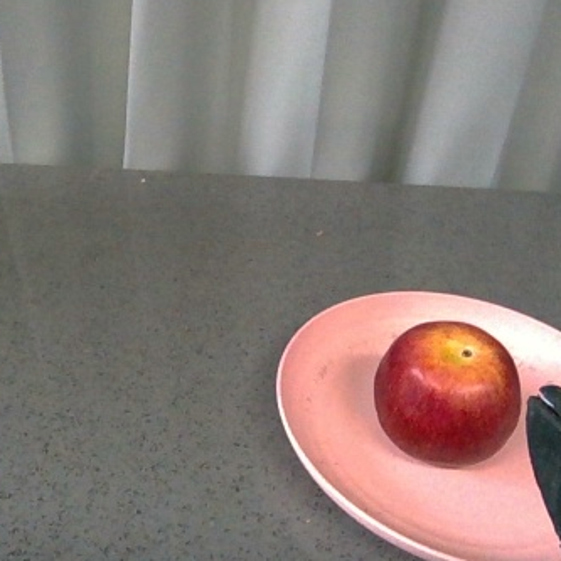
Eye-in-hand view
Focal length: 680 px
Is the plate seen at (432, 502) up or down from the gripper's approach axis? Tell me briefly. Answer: Move down.
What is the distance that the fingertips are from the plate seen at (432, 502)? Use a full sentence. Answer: The straight-line distance between the gripper tips and the plate is 31.1cm.
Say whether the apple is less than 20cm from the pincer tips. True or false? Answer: False
